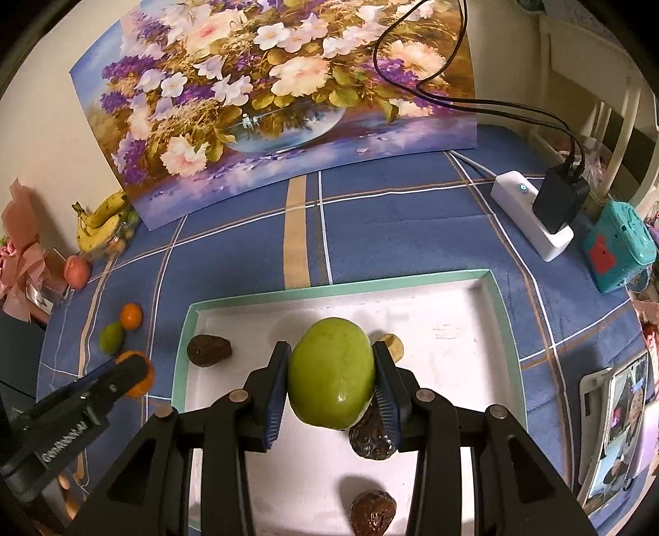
Input: Which one is deeper in the image, the white power strip seen at (531,215) or the green fruit seen at (332,371)?
Output: the white power strip
Input: Which one is deeper in the image, the surface at (456,172) or the surface at (510,245)?
Output: the surface at (456,172)
Input: Which one is deeper in the image, the surface at (394,395) or the surface at (473,167)?
Output: the surface at (473,167)
Input: Which one is deeper in the image, the surface at (320,357) or the surface at (220,383)?
Output: the surface at (220,383)
Input: For the log: distance between the green fruit seen at (332,371) and the white power strip seen at (531,215) in centimetres?
Output: 26.9 cm
Input: For the log: distance between the surface at (320,357) and the surface at (479,141) in centimetres?
Output: 42.8 cm
Input: For this image, is the surface at (479,141) less than 60 cm away from the camera? Write 1 for yes and 0 for no.
Output: 1
Input: Estimate, in the real 3D scene, the distance from the surface at (456,172) to the surface at (220,383). Report lengths in centimetres.
Output: 37.9 cm
